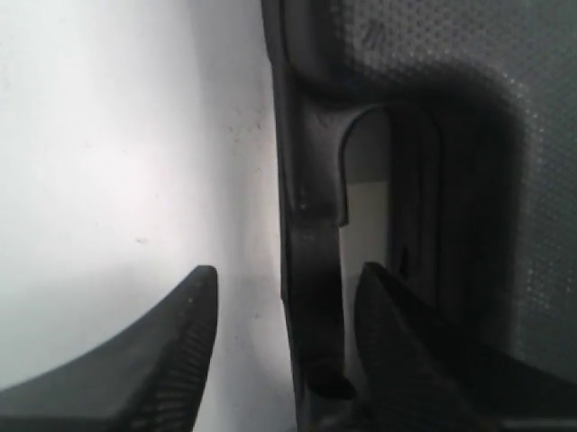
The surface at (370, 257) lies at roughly 158 millimetres from the camera.
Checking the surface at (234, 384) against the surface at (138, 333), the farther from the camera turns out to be the surface at (234, 384).
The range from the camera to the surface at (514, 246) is 104 millimetres.
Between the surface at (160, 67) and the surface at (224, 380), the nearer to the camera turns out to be the surface at (160, 67).
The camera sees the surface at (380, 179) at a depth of 150 millimetres.
